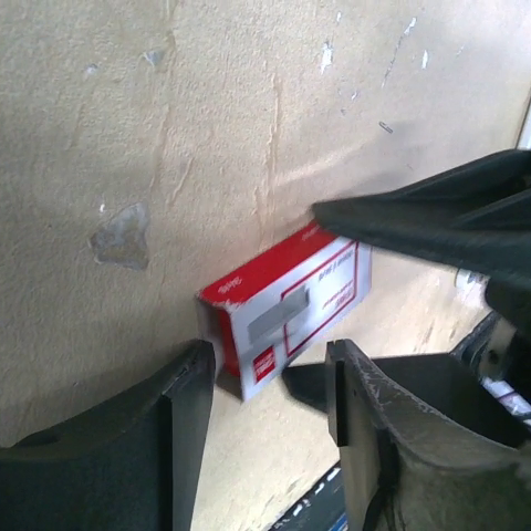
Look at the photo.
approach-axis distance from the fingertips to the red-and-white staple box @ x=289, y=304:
14 millimeters.
